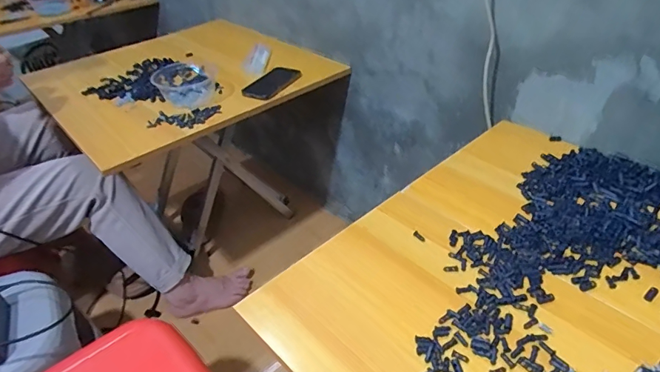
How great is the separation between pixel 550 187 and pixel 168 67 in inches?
33.01

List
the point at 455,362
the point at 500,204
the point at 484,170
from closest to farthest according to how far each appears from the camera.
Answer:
the point at 455,362, the point at 500,204, the point at 484,170

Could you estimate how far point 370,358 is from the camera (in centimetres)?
42.9

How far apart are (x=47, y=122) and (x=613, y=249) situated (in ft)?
3.69

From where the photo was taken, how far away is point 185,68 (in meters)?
1.02

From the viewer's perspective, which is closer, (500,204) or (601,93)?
(500,204)

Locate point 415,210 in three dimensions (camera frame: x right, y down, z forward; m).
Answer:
(0.119, 0.033, 0.601)

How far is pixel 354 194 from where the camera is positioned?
1.24m

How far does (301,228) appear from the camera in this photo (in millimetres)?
1303

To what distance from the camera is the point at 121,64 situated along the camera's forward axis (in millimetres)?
1147

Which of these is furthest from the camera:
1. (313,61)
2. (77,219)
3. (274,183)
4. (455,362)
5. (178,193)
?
(274,183)

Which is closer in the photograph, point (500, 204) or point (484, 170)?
point (500, 204)

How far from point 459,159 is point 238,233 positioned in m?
0.80

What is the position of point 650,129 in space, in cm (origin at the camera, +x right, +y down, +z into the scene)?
(48.2, -8.5, 65.0)

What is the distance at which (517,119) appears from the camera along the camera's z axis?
788 mm

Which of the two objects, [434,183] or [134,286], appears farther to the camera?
[134,286]

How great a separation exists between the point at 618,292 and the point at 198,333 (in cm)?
90.0

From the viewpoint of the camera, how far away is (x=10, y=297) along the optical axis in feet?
2.54

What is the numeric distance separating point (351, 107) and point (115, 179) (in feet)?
1.91

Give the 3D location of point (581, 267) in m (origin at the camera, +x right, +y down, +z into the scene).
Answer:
(0.300, 0.097, 0.514)

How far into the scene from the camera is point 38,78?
1.08 metres

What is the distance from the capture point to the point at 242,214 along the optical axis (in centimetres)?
131.1

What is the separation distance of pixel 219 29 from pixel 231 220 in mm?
558
